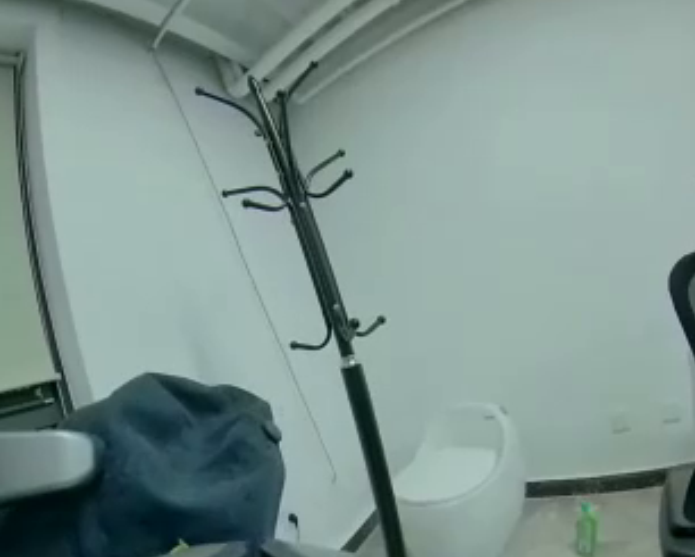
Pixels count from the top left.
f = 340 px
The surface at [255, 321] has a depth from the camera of 1.36 metres.
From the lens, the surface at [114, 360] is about 0.82 metres away.
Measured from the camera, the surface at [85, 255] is 0.86 metres away.
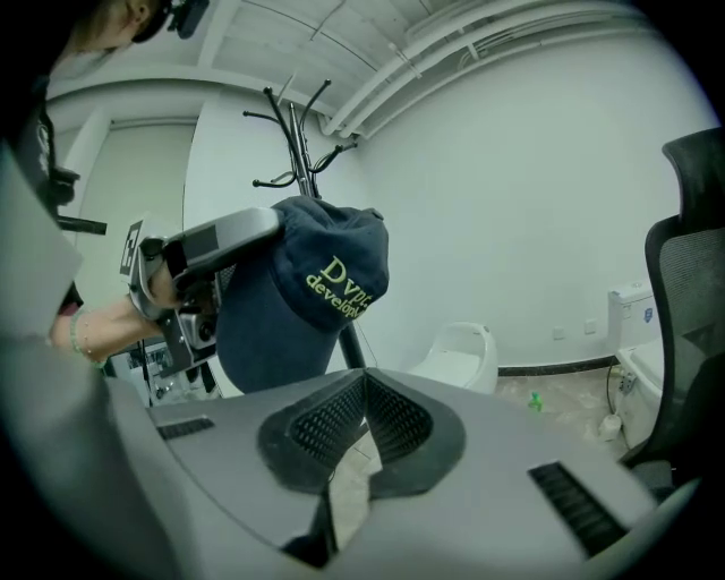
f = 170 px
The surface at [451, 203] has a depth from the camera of 1.17 metres.
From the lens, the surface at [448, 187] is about 1.16 metres away.
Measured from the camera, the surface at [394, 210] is 1.49 metres away.
